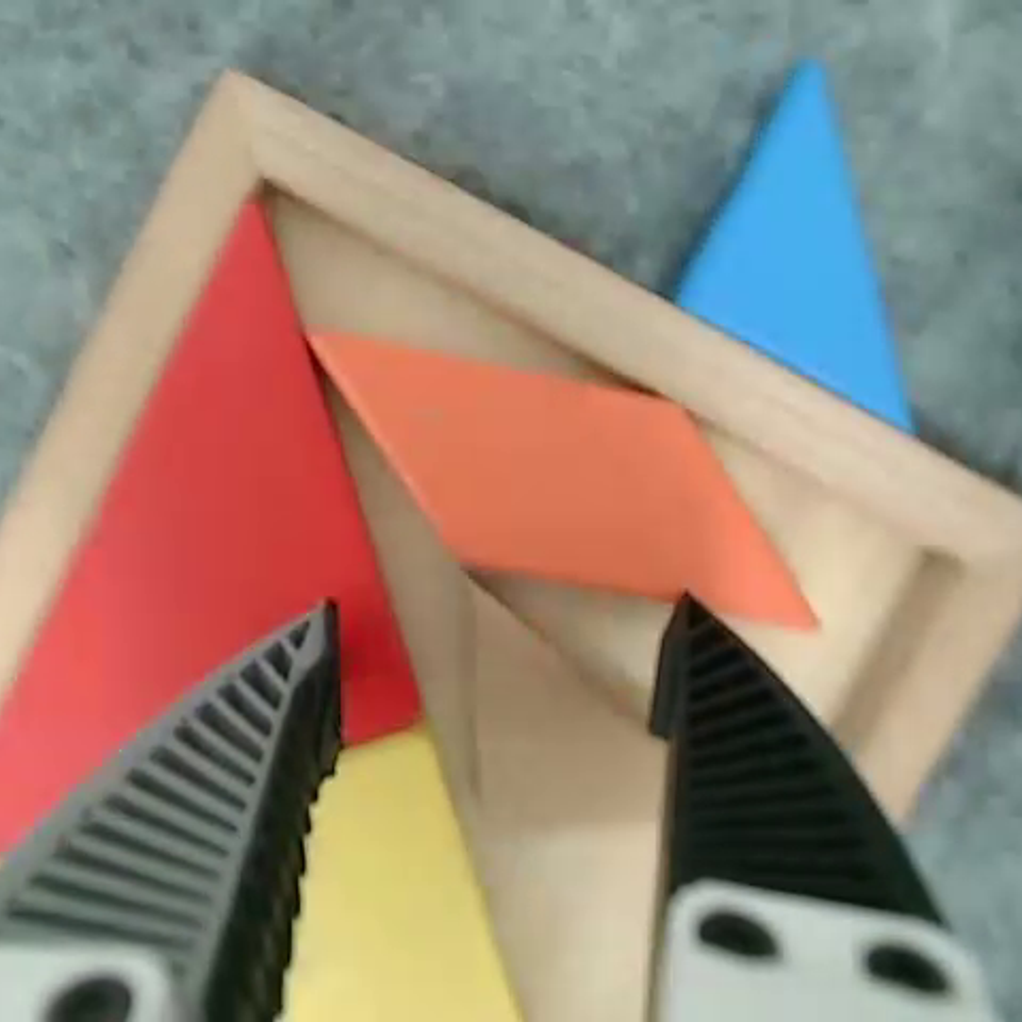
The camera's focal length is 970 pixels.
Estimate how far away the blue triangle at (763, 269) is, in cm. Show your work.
Actual size ≈ 2.1 cm
Edge pixels: (678, 290), (868, 244)
Size in pixels = √((868 − 678)² + (290 − 244)²) = 195 px
Depth = focal length × actual size ÷ size in pixels = 970 × 2.1 ÷ 195 = 10.4 cm
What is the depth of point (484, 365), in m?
0.111
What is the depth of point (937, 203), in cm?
11.1
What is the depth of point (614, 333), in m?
0.110
